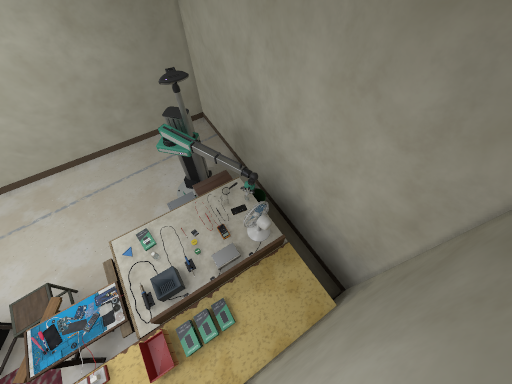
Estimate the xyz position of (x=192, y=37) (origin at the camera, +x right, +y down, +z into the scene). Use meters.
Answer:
(-0.779, -1.896, 2.699)

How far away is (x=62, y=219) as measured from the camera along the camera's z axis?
280.4cm

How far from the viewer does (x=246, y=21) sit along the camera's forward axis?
5.440 ft

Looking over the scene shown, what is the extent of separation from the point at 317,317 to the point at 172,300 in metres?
1.085

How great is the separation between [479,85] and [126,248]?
92.07 inches

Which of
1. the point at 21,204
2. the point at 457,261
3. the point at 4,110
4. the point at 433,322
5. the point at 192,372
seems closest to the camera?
the point at 433,322

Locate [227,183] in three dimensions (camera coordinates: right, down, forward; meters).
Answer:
(-0.293, -0.087, 2.259)

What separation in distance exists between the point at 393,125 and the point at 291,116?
812 mm

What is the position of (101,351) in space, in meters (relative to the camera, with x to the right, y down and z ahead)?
(-1.454, 1.501, 2.069)

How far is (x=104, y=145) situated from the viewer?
3310mm

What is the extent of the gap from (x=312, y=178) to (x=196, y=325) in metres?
1.431

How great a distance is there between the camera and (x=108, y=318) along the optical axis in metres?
1.592

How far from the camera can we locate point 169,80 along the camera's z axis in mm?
1623

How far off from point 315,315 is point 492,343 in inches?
57.64

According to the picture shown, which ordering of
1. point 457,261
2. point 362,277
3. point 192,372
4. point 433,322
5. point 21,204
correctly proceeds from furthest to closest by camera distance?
point 21,204, point 362,277, point 192,372, point 457,261, point 433,322

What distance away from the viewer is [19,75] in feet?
7.512

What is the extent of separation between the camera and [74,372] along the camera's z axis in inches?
78.12

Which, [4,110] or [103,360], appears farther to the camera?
[4,110]

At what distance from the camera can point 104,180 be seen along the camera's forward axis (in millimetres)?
3143

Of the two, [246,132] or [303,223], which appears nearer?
[303,223]

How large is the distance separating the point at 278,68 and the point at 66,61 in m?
2.446

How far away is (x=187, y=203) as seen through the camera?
2125 mm

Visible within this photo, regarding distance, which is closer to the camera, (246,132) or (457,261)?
(457,261)
